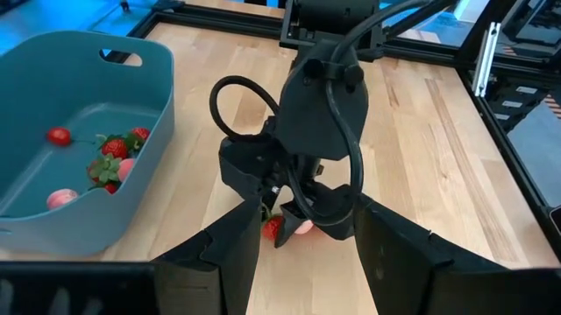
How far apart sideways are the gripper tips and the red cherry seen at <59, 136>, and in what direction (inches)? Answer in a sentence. In the left-right direction, the red cherry seen at <59, 136> is displaced from the claw by 12.5 inches left.
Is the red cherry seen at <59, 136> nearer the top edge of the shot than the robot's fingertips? Yes.
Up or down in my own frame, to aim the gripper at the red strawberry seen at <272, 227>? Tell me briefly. The gripper should go down.
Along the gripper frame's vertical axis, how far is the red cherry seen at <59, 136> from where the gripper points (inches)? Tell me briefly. Move the gripper 1.8 inches down.
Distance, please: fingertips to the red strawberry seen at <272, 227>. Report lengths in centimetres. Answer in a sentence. The gap between the jaw tips and the red strawberry seen at <272, 227> is about 22.9 centimetres.
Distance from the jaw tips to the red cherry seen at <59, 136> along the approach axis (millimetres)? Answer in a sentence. The fingertips would draw even with the red cherry seen at <59, 136> after a forward move of 276 millimetres.
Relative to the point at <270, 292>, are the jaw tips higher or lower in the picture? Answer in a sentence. The jaw tips are higher in the picture.
